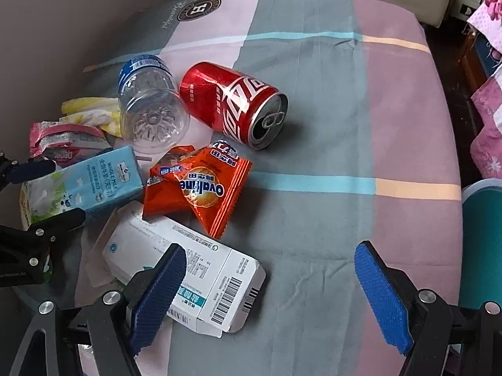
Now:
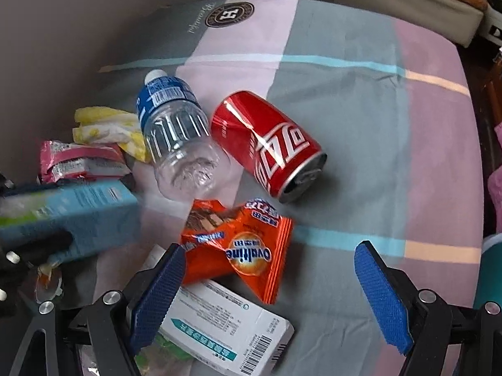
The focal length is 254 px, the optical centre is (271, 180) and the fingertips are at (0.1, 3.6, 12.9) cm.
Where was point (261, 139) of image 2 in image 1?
[225, 88]
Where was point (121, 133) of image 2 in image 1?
[103, 115]
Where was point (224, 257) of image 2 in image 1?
[179, 189]
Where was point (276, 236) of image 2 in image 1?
[232, 174]
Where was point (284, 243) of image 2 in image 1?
[239, 182]
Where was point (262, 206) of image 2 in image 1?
[222, 146]
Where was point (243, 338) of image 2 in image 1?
[213, 281]
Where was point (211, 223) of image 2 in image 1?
[175, 161]
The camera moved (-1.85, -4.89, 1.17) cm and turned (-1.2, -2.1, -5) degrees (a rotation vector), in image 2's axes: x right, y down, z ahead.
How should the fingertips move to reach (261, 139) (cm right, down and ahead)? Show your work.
Same point in image 1: (225, 88)
Lens distortion: too large to triangulate
Depth ≈ 18.6 cm
Right of the camera = (x - centre x) × depth / focal length = (261 - 271) × 18.6 / 254 = -0.7 cm
Down from the camera = (y - centre y) × depth / focal length = (139 - 180) × 18.6 / 254 = -3.0 cm
From the fingertips = (right, down, depth) - fingertips = (-0.7, -3.0, 18.6) - (0.1, 3.6, 12.9) = (-0.8, -6.6, 5.7) cm
Between the fingers? no
